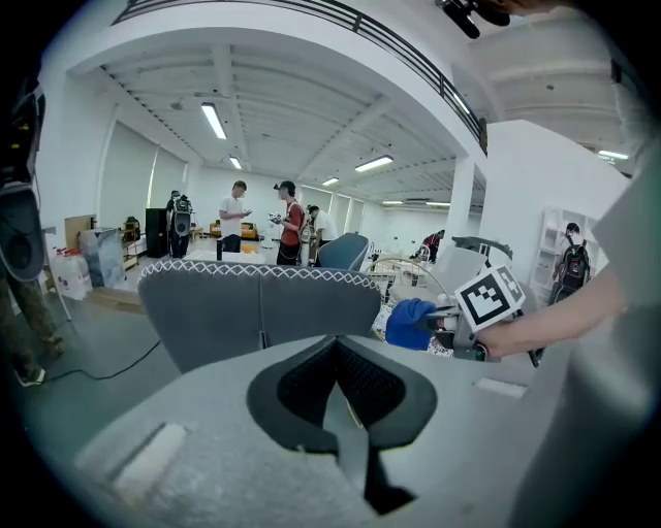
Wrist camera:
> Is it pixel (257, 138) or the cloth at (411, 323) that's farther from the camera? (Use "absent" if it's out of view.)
pixel (257, 138)
